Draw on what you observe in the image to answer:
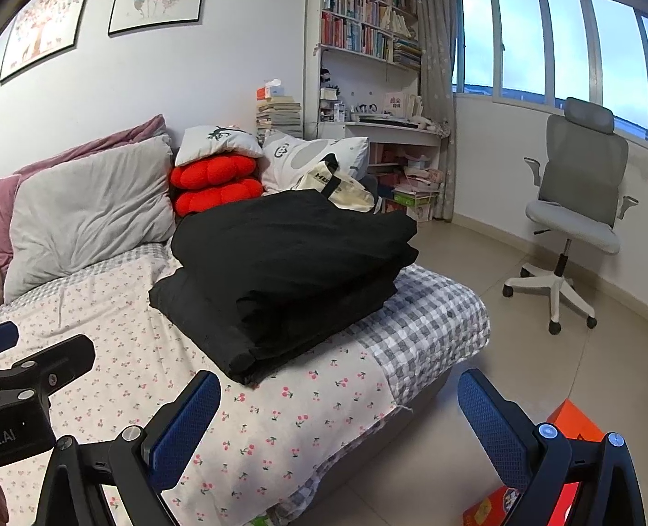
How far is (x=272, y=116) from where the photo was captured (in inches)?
49.42

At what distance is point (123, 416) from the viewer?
30.7 cm

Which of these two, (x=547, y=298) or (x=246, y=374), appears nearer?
(x=246, y=374)

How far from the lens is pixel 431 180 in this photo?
2002 mm

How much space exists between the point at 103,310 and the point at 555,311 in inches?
64.54

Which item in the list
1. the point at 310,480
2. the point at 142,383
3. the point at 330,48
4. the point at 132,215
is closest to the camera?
the point at 310,480

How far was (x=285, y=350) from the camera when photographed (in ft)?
1.096

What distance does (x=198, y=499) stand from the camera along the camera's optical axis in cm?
21.5

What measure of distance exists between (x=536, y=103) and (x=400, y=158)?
1167mm

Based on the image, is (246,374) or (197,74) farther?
(197,74)

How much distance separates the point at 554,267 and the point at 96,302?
2371 millimetres

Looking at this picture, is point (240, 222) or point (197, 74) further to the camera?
point (197, 74)

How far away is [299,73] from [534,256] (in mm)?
2005

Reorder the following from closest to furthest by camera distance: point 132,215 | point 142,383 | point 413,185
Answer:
point 142,383 < point 132,215 < point 413,185

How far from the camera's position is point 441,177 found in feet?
6.693

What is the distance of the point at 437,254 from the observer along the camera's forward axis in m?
1.629

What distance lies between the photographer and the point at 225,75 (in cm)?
121.0

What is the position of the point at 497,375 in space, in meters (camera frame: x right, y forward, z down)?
(0.582, 0.771, 0.367)

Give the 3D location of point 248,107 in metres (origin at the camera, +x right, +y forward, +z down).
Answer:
(-0.421, 1.364, -0.864)

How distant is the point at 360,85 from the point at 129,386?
7.042ft

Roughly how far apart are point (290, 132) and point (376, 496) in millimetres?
1494

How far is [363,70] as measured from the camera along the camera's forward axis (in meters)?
1.723

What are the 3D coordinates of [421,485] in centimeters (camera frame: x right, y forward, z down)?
(21.9, 47.8, 50.8)
